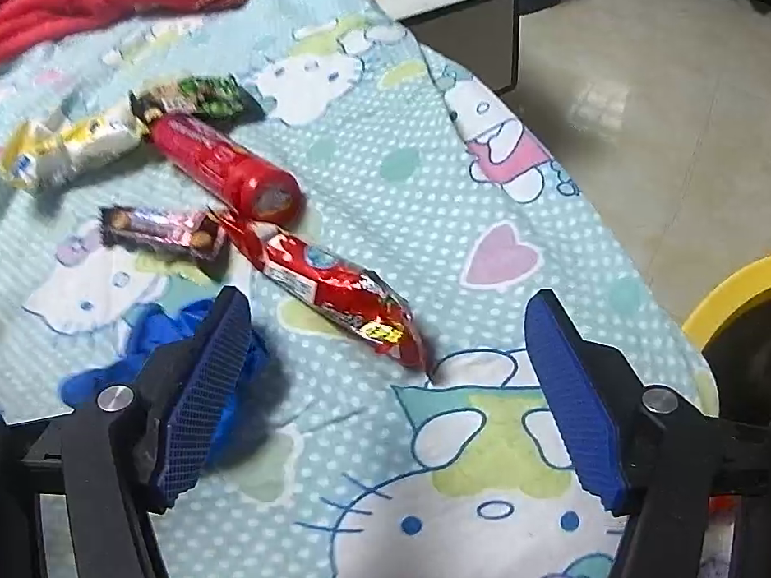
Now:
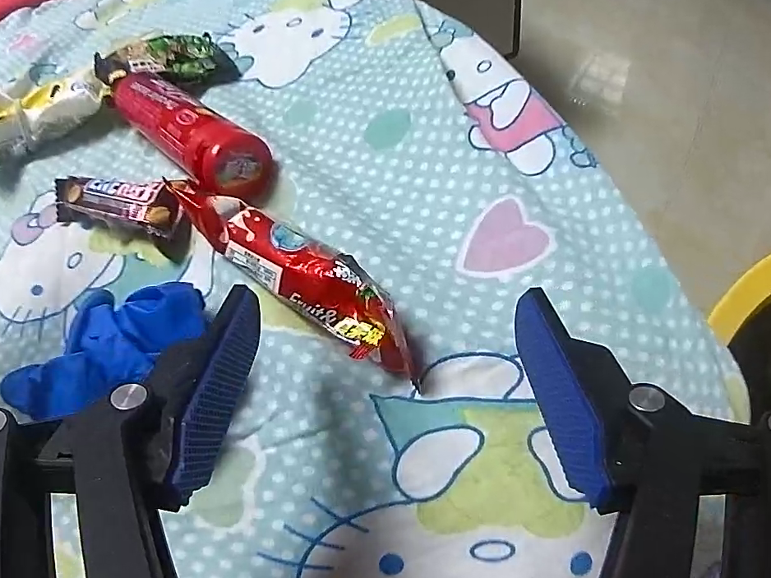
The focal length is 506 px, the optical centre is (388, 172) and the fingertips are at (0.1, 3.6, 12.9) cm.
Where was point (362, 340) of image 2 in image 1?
[384, 339]
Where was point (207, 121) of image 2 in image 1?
[243, 158]
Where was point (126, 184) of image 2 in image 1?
[169, 212]
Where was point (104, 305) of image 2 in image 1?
[161, 315]
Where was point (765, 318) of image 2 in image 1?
[744, 323]
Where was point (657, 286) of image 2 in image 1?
[631, 294]
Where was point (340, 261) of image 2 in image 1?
[365, 275]
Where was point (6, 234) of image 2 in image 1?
[50, 256]
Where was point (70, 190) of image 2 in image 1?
[116, 217]
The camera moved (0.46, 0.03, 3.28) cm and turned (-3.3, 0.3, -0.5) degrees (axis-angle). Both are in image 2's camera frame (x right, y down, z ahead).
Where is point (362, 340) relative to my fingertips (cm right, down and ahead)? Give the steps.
Match in image 1: (384, 339)
Lens distortion: small
Corrected for the turn = (384, 339) rotated by (3.3, -0.3, 0.5) degrees = (380, 307)
Shift in y = 307 - 340 = -33 px
Pixels from centre = 307 - 172 = 135 px
Depth = (focal length · move down - pixels from centre · move ahead) / shift = (506 · 0.03 - 135 · 3.28) / (-33) = (15.18 - 442.8) / (-33) = -427.62 / (-33) = 13.0 cm
Right of the camera ≈ -0.7 cm
Down from the camera ≈ 4.5 cm
From the fingertips = (right, down, depth) - fingertips = (-0.7, 4.5, 13.0) - (0.1, 3.6, 12.9) = (-0.8, 0.9, 0.1) cm
Would closing now pinch that exact spot? yes
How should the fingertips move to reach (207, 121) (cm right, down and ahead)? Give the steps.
Match in image 1: (243, 158)
Lens distortion: too large to triangulate
Depth by eye ≈ 19.1 cm
Right of the camera ≈ -7.2 cm
Down from the camera ≈ -2.0 cm
From the fingertips = (right, down, depth) - fingertips = (-7.2, -2.0, 19.1) - (0.1, 3.6, 12.9) = (-7.3, -5.6, 6.2) cm
Would closing now pinch that exact spot? no
